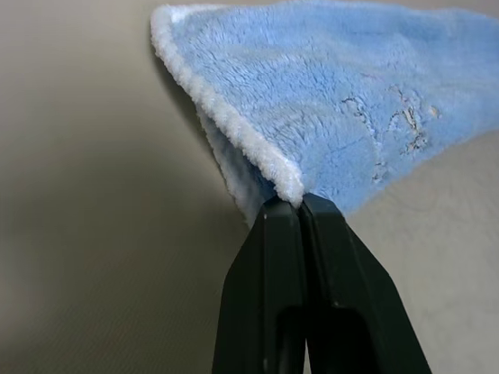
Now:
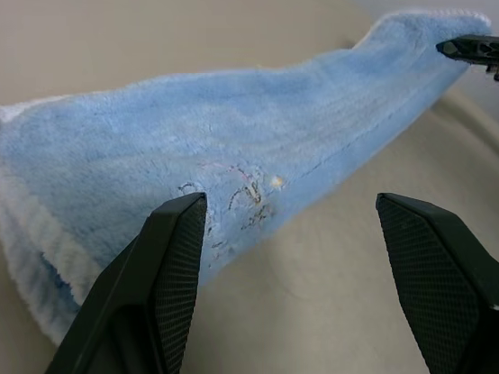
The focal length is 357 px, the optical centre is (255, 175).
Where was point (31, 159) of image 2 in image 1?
[202, 62]
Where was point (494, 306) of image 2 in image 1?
on the gripper
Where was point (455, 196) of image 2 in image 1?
out of view
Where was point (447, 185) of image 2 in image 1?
out of view
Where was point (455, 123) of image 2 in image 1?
out of view
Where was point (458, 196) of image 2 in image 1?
out of view
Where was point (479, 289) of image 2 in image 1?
on the gripper
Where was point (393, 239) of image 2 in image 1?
on the gripper
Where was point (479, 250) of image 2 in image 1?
on the gripper
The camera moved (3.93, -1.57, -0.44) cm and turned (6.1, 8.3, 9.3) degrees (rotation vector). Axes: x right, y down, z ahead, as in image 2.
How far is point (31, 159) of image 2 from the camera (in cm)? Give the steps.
Same point in image 1: (202, 62)
Lens distortion: small
Without the rotation = (202, 62) rotated by (-6.1, -8.3, -9.3) degrees = (135, 113)
Shift in x = 135 - 31 = 104 px
Pixels from centre = 135 - 255 = -120 px
Depth = (focal length * move right - pixels from centre * move ahead) / shift = (357 * 3.93 - (-120) * (-0.44)) / 104 = (1403.01 - 52.8) / 104 = 1350.21 / 104 = 13.0 cm
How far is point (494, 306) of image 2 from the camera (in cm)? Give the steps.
Same point in image 1: it moves with the camera, so can't triangulate
Depth by eye: about 5.8 cm
